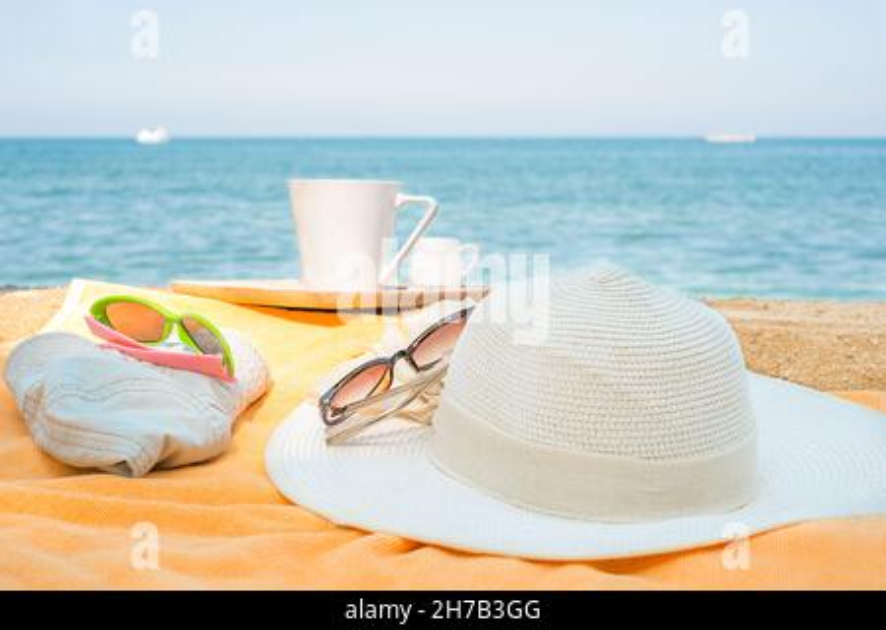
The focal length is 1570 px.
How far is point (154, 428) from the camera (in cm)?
102.8
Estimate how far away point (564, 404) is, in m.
0.933
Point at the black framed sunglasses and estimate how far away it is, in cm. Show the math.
Pixel: (380, 377)
Endpoints: (323, 422), (471, 310)
Size in pixels = sqrt((471 - 323)**2 + (422 - 310)**2) = 186 px
Real size ~ 12.9 cm
Distance from the camera = focal length * real size / size in pixels = 1570 * 12.9 / 186 = 108.9 cm
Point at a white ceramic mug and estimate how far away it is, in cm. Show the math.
Pixel: (351, 229)
Endpoints: (298, 239), (436, 213)
Size in pixels = sqrt((436 - 298)**2 + (239 - 213)**2) = 140 px
Real size ~ 13.2 cm
Distance from the camera = focal length * real size / size in pixels = 1570 * 13.2 / 140 = 148.0 cm
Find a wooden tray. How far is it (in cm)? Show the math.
Pixel: (321, 296)
Endpoints: (172, 288), (483, 296)
Size in pixels = sqrt((483 - 172)**2 + (296 - 288)**2) = 311 px
Real size ~ 29.5 cm
Distance from the camera = focal length * real size / size in pixels = 1570 * 29.5 / 311 = 148.9 cm
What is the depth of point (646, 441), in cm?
92.9
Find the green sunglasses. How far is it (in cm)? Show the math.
Pixel: (160, 325)
Endpoints: (93, 304), (229, 347)
Size in pixels = sqrt((229 - 93)**2 + (347 - 304)**2) = 143 px
Real size ~ 11.0 cm
Distance from the camera = focal length * real size / size in pixels = 1570 * 11.0 / 143 = 120.8 cm
